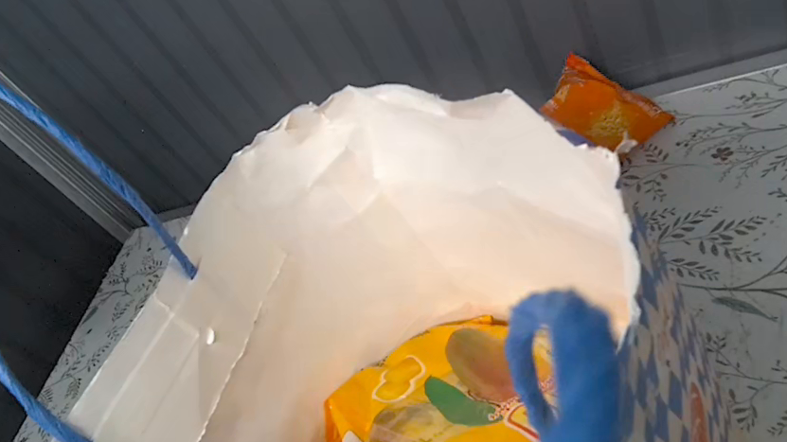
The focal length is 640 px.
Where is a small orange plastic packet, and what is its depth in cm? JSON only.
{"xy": [595, 106], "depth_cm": 56.7}
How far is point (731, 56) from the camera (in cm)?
59.6
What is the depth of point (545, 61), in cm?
63.9
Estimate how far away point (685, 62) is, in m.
0.61
